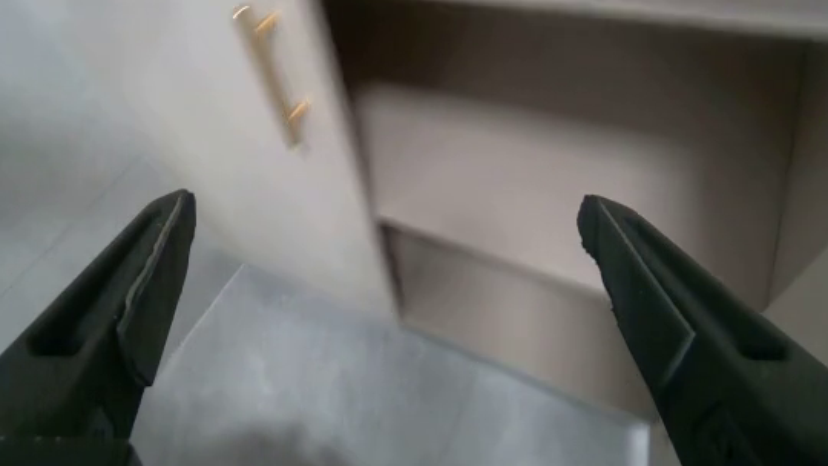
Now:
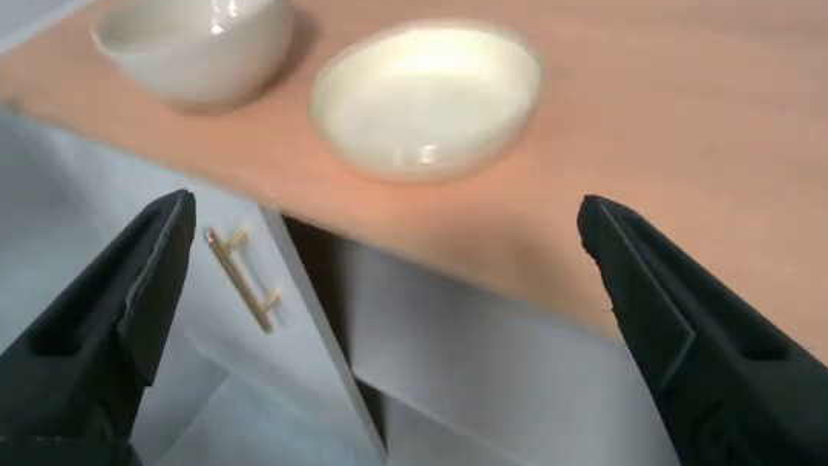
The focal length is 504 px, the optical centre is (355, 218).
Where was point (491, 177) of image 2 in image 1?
out of view
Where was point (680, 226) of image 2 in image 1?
out of view
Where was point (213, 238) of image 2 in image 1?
[246, 16]
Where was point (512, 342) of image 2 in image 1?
[534, 166]
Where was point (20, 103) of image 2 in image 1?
out of view
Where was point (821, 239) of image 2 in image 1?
out of view
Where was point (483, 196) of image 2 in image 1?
out of view
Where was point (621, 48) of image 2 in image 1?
out of view
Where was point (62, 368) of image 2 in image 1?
on the gripper
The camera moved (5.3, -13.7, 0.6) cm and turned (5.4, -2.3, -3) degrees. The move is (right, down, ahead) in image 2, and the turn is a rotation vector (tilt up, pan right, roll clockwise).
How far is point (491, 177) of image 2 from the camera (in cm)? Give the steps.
In image 1: out of view, so can't triangulate
Depth ~ 24.8 cm
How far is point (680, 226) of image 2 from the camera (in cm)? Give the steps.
In image 1: out of view, so can't triangulate
Depth ~ 20.9 cm
